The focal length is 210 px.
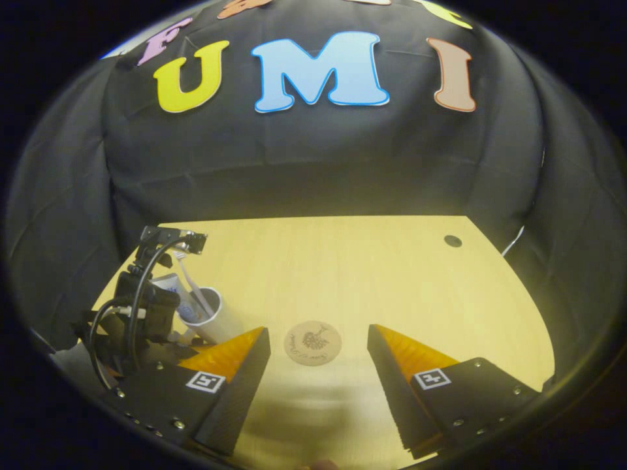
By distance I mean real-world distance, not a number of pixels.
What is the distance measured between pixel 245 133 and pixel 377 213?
47.8 cm

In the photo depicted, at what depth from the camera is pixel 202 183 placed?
601 mm

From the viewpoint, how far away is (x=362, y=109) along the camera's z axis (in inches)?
17.45

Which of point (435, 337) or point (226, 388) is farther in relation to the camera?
point (435, 337)

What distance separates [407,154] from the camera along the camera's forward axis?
500 mm

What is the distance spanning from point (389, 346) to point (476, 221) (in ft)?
2.339

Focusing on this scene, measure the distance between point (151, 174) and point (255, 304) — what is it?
2.174 ft

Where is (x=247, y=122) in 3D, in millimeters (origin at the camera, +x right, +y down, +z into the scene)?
(-184, -358, 489)

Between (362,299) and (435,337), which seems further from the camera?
(362,299)

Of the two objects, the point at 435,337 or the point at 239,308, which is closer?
the point at 435,337

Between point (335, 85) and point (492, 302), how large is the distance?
2.257ft

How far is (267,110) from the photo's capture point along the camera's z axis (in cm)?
46.8

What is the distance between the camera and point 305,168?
1.840 feet

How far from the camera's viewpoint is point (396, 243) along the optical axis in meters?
0.510

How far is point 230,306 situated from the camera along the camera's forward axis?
365mm

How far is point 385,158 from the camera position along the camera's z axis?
519 millimetres

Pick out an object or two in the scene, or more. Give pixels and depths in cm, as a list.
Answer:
- pale wood-grain desktop [356,274]: 42.8 cm

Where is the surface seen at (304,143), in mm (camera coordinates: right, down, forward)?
(-25, -281, 519)
